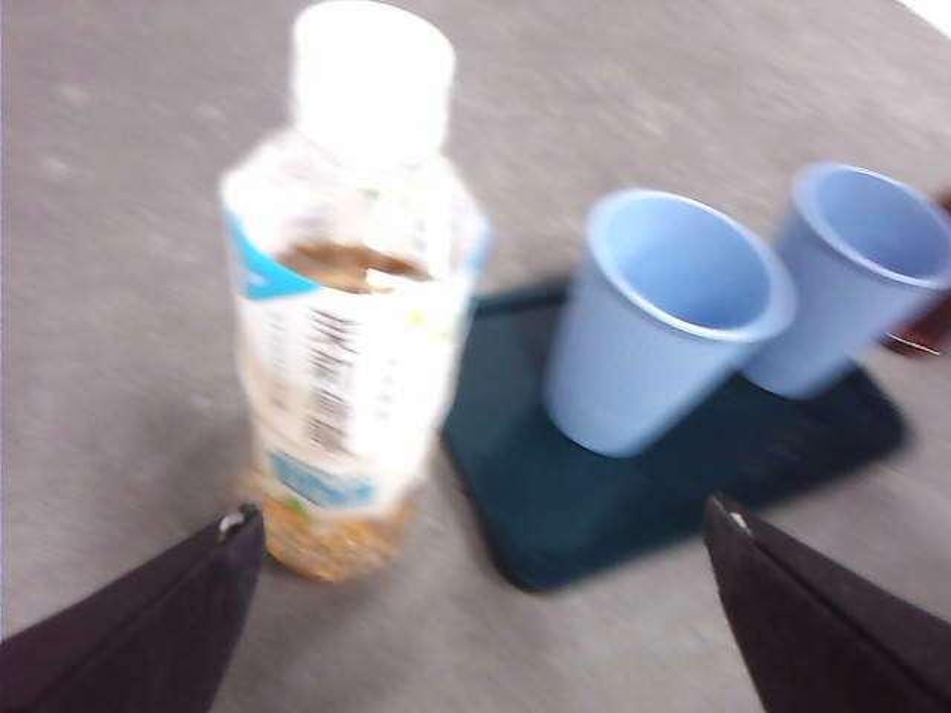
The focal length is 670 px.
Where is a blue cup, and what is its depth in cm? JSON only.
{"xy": [678, 290], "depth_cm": 32.8}
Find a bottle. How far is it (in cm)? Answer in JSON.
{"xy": [358, 233], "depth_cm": 14.8}
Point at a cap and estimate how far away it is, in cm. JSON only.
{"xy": [372, 75], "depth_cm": 12.8}
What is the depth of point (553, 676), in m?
0.273
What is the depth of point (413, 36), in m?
0.136
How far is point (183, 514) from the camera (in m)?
0.280
